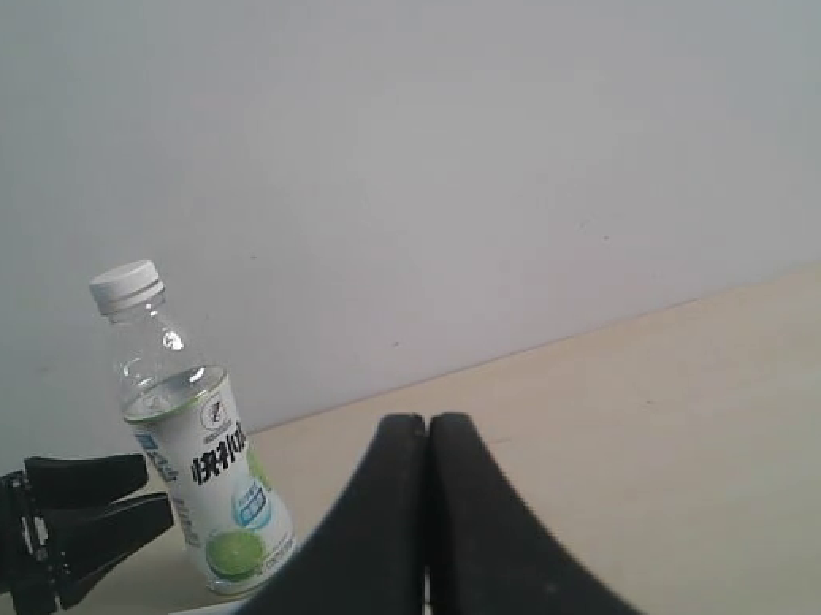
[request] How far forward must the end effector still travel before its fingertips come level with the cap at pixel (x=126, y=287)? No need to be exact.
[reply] Approximately 12 in
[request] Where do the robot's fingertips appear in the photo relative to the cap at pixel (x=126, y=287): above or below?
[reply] Below
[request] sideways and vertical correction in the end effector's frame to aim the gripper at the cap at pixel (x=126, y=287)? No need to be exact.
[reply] Left: 6 in, then down: 4 in
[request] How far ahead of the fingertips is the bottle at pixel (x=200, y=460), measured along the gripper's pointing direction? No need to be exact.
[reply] Approximately 12 in
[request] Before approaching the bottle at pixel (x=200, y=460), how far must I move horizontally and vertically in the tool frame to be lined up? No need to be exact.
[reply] Left: 5 in, then down: 8 in
